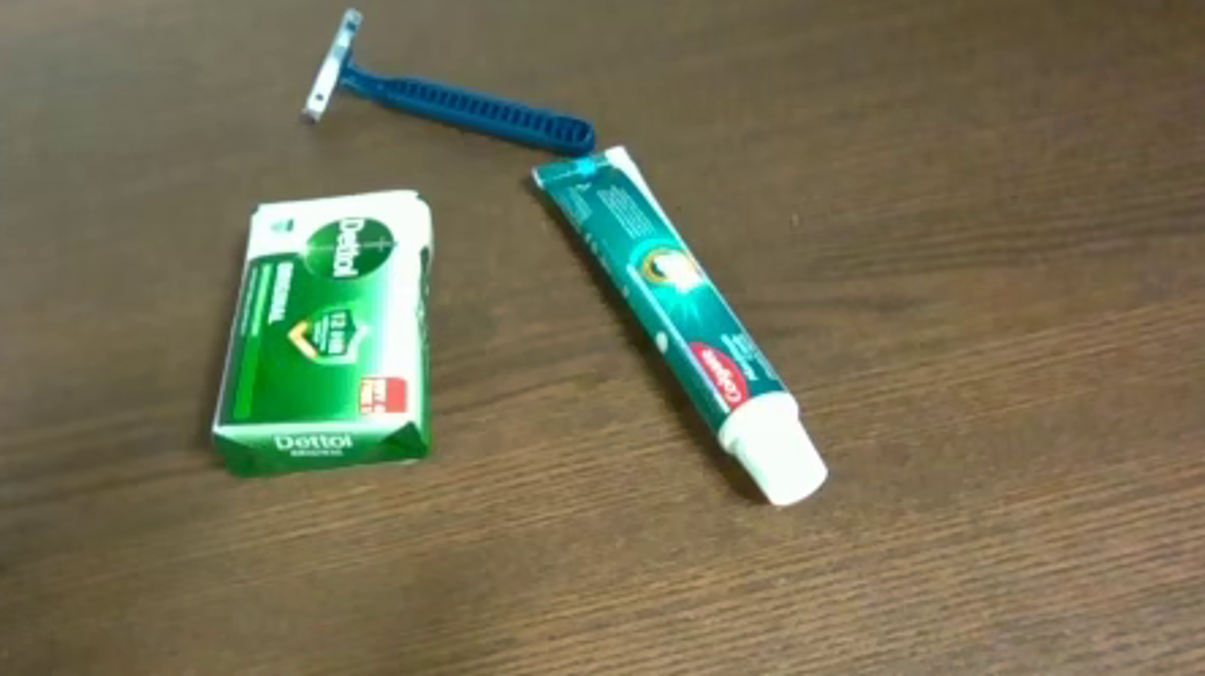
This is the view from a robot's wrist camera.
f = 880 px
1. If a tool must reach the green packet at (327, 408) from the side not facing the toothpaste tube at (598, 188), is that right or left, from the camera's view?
Left.
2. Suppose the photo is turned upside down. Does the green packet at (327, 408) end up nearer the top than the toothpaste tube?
Yes.
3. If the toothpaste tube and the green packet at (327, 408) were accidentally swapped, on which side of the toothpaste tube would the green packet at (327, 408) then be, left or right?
Right.
